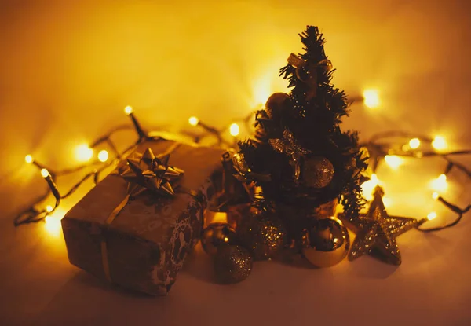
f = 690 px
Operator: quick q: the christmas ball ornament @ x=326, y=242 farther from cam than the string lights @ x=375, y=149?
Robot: No
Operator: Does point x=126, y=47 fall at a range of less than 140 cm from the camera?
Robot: Yes
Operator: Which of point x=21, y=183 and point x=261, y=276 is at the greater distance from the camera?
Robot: Point x=21, y=183
